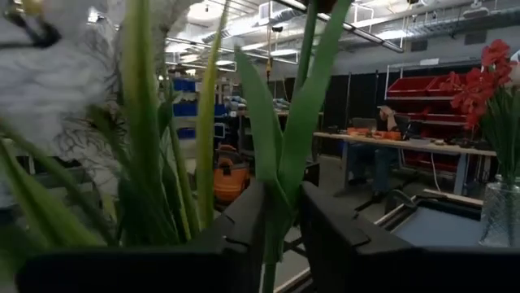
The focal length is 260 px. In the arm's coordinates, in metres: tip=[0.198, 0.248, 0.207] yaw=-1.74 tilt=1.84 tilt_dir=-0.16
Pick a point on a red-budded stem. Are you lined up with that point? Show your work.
Red-budded stem: pixel (280, 174)
Going straight down, the gripper lands at: (286, 194)
Offset right in the picture ≈ -0.004 m
Offset up in the picture ≈ -0.008 m, after correcting for the viewing angle (in raw pixels, the point is above the landing spot)
Picture right, in the arm's axes = (cos(yaw), sin(yaw)) = (cos(-1.74), sin(-1.74)) = (-0.168, -0.986)
Picture up, in the arm's axes = (-sin(yaw), cos(yaw)) = (0.986, -0.168)
Move = offset right * picture right + offset up * picture up = -0.004 * (-0.168, -0.986) + (-0.008) * (0.986, -0.168) = (-0.007, 0.005) m
Goal = tip + move = (0.198, 0.248) + (-0.007, 0.005) = (0.191, 0.253) m
Distance to move = sqrt((-0.007)^2 + 0.005^2) = 0.009 m
Lined up (within 0.02 m)? 0.009 < 0.02, so yes
